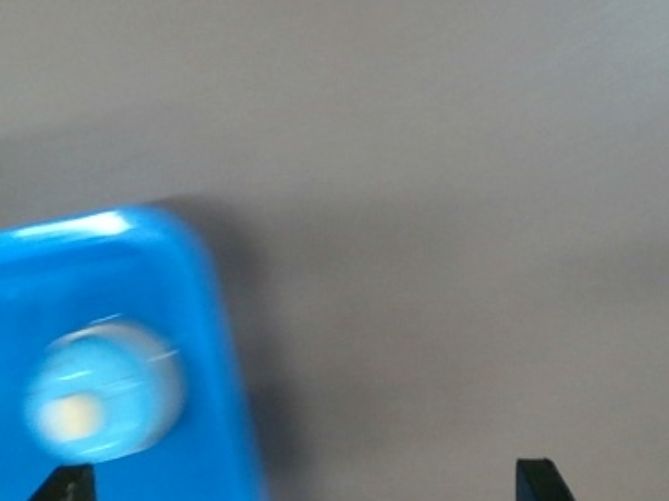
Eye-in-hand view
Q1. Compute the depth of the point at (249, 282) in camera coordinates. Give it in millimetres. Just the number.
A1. 339

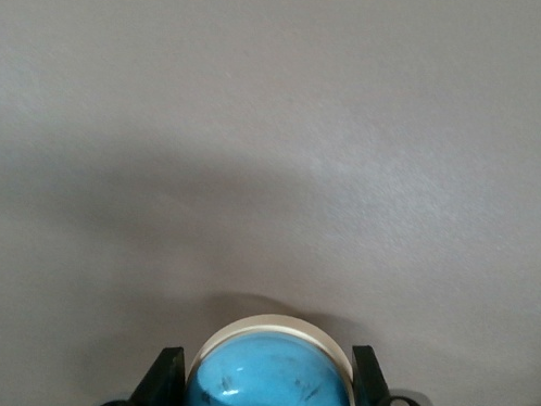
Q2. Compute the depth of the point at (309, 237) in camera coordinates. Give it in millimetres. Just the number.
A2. 186

